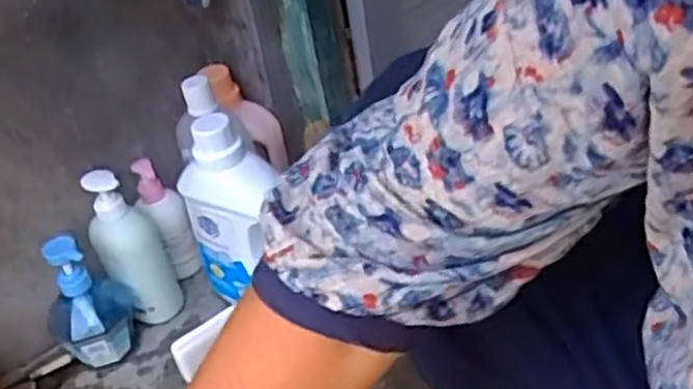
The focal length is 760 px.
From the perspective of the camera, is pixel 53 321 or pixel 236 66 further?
pixel 236 66

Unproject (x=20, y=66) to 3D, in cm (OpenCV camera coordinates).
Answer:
(-38.2, -14.9, 88.6)

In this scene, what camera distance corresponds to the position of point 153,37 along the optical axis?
102.6cm

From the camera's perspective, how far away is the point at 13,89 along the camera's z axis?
88.7 centimetres

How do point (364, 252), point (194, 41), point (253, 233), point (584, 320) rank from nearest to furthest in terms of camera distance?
point (364, 252) → point (584, 320) → point (253, 233) → point (194, 41)

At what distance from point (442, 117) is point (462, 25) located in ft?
0.128

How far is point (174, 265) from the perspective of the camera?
1.070 meters

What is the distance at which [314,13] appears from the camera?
1.065 metres

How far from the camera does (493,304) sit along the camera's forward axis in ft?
1.137

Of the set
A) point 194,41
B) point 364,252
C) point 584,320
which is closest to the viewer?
point 364,252

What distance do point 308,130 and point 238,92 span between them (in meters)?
0.119

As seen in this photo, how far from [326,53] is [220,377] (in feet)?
2.605

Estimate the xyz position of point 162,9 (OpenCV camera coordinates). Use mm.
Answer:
(-247, -248, 1019)

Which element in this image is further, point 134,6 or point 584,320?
point 134,6

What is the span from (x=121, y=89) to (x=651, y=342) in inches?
32.23

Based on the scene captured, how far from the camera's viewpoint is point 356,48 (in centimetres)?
115.5

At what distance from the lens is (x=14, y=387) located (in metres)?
0.942

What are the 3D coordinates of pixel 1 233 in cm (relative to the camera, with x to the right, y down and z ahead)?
(-41.8, 4.7, 92.2)

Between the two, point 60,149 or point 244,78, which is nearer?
point 60,149

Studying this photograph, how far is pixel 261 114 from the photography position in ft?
3.549

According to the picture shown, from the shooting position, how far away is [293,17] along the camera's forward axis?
105.6cm

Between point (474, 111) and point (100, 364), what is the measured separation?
80.6 cm

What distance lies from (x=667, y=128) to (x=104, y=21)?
843 millimetres
